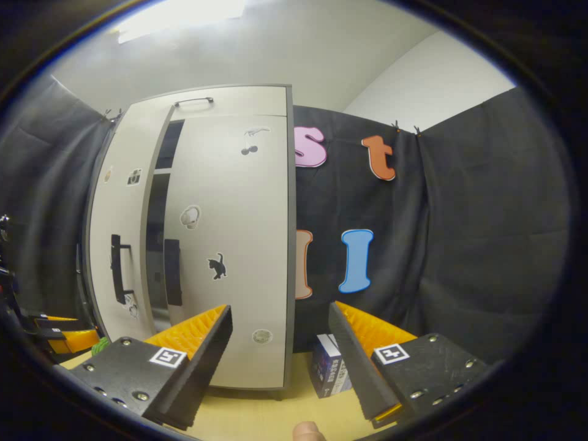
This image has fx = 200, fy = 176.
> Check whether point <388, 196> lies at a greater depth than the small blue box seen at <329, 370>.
Yes
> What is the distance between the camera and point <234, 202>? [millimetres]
Somewhere near 377 millimetres.
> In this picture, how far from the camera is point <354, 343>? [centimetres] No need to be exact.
Somewhere near 8 centimetres.
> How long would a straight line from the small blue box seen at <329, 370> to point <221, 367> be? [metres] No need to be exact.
It's about 0.31 metres.
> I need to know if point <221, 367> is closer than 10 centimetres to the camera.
No
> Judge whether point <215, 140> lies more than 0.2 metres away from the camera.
Yes
